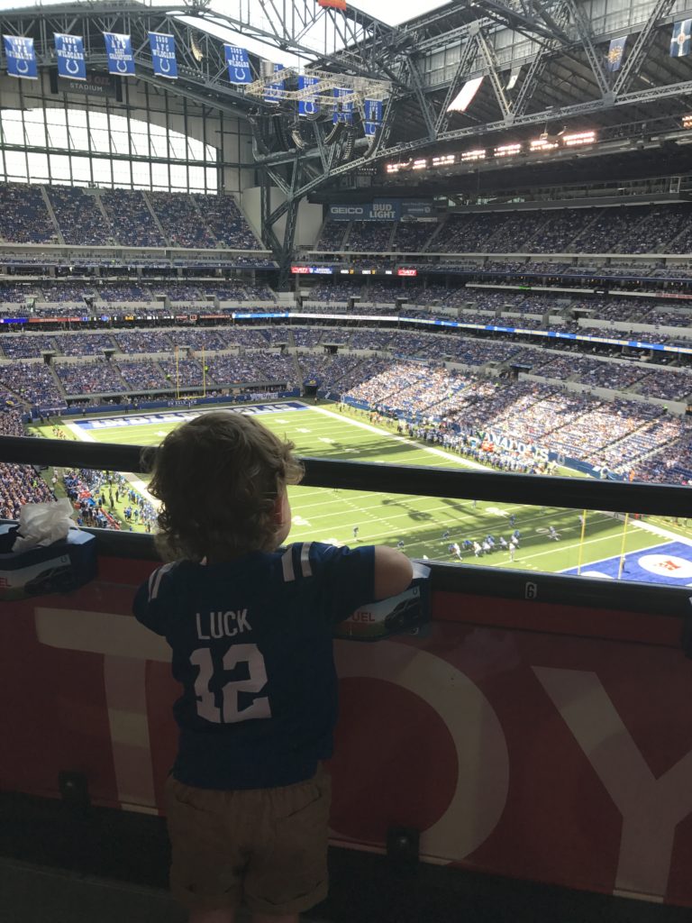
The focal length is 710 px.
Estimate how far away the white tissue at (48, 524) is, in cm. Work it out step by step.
Opposite edges: (17, 531), (75, 521)
Real size: about 18.5 cm
Size in the image = sqrt((75 - 17)^2 + (531 - 521)^2) = 59 px
Depth = focal length * real size / size in the image = 710 * 18.5 / 59 = 222.6 cm
